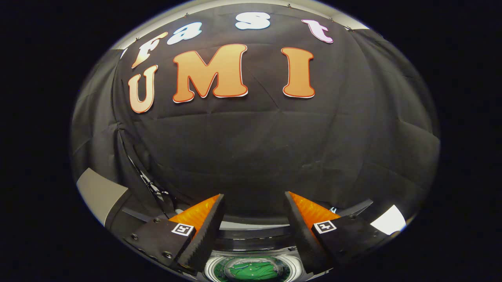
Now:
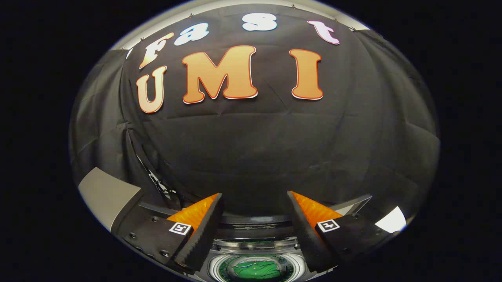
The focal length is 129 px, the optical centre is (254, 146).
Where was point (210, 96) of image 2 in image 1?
[200, 95]
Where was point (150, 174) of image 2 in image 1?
[141, 175]
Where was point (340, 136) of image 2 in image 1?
[332, 135]
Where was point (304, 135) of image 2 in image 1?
[295, 134]
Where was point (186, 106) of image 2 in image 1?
[175, 106]
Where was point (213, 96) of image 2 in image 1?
[203, 95]
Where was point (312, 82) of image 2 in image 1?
[304, 80]
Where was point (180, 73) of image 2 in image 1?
[171, 72]
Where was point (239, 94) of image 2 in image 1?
[229, 93]
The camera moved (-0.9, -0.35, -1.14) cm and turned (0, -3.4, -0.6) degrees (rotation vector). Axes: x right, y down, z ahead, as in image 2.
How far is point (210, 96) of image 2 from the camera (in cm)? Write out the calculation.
Same point in image 1: (200, 95)
Lens distortion: too large to triangulate
Estimated depth ≈ 57.1 cm
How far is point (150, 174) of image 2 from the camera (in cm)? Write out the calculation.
Same point in image 1: (141, 175)
Lens distortion: too large to triangulate
Estimated depth ≈ 83.2 cm
